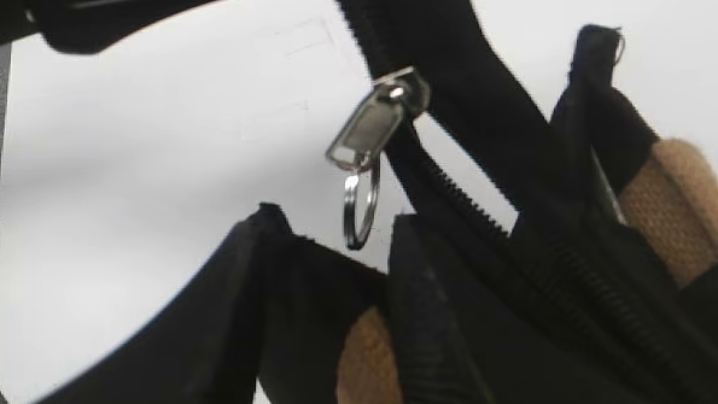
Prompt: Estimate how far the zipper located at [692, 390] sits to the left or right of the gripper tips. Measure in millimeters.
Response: 58 to the right

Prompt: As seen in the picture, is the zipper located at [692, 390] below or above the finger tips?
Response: below

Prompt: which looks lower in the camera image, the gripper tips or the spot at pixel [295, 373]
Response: the spot at pixel [295, 373]

